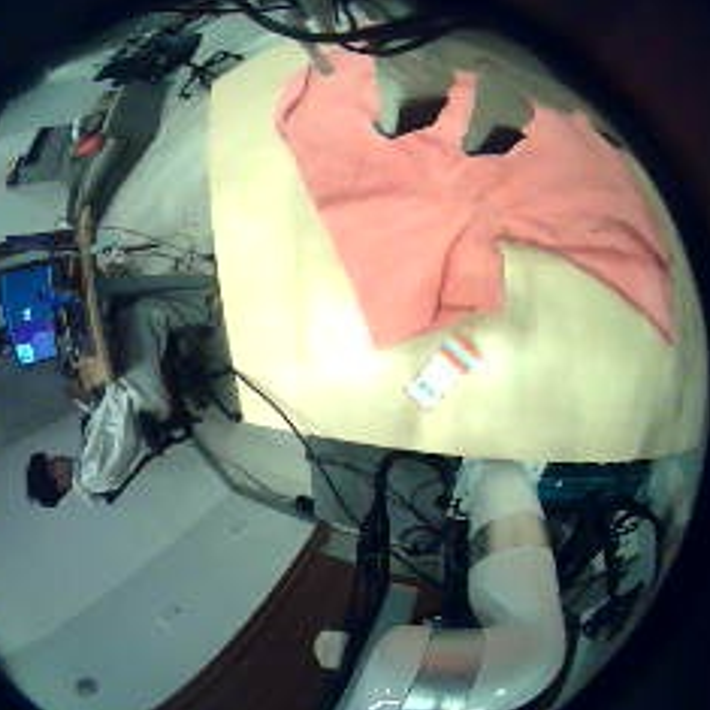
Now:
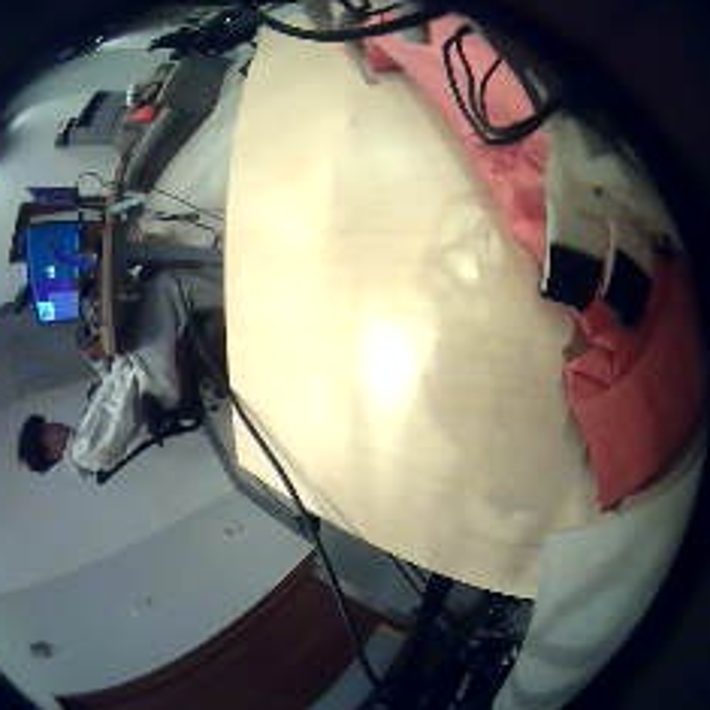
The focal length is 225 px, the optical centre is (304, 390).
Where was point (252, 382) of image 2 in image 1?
[249, 359]
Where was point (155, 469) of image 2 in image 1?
[155, 487]
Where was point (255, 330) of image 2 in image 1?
[247, 332]
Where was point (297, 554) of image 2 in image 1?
[301, 535]
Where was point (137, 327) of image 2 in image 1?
[126, 351]
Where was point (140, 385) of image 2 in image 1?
[135, 403]
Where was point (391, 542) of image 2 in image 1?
[341, 430]
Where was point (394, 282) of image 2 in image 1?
[309, 300]
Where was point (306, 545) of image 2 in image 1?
[307, 525]
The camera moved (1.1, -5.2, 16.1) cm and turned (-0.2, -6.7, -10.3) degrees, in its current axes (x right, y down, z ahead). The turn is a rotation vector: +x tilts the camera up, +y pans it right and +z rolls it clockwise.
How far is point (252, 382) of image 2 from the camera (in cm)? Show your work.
Same point in image 1: (249, 359)
Lens distortion: small
Corrected for the turn = (249, 359) rotated by (0.2, 6.7, 10.3) degrees = (282, 352)
Parallax in x = 282 − 252 = 30 px
Pixels from centre = 282 − 304 = -22 px
Depth = (focal length × move right − pixels from centre × move ahead) ÷ parallax = (225 × 1.1 − (-22) × 16.1) ÷ 30 = (247.5 − (-354.2)) ÷ 30 = 601.7 ÷ 30 = 20.1 cm
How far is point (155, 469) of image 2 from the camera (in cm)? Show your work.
Same point in image 1: (155, 487)
Lens distortion: too large to triangulate
Depth ≈ 150.7 cm
